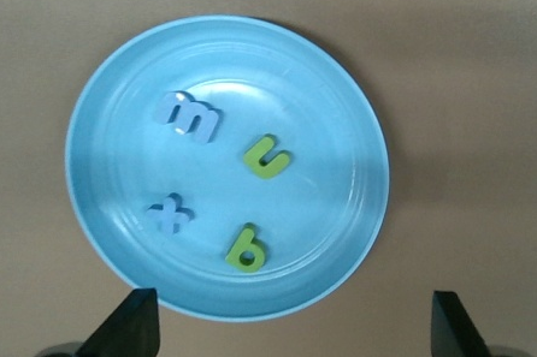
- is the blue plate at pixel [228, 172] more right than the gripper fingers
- no
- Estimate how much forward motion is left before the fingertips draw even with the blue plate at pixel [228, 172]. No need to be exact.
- 0.15 meters
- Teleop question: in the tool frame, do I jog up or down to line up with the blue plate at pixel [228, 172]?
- up
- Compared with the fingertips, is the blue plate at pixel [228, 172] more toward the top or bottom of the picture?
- top
